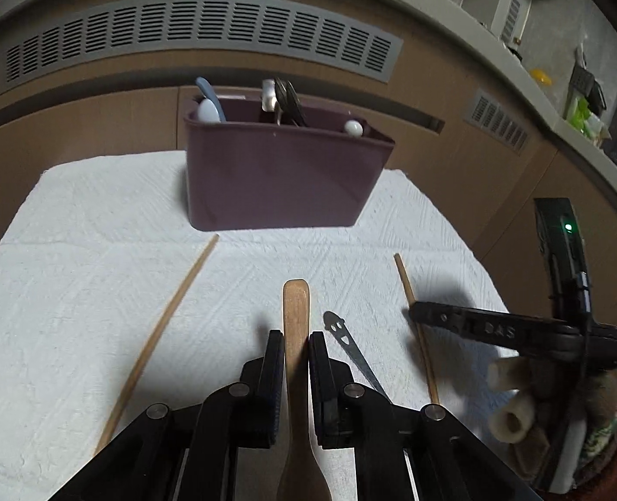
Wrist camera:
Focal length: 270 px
How far away does the spot at pixel (374, 431) sit from the point where this was shot? [inches] Roughly is fine. 2
I need to know which is nearer the camera, the spot at pixel (159, 399) or the spot at pixel (323, 400). spot at pixel (323, 400)
How far back from the lens is the spot at pixel (227, 55)? [inches] Roughly is fine. 10
does the camera sit more than 3.8 inches from the spot at pixel (270, 113) yes
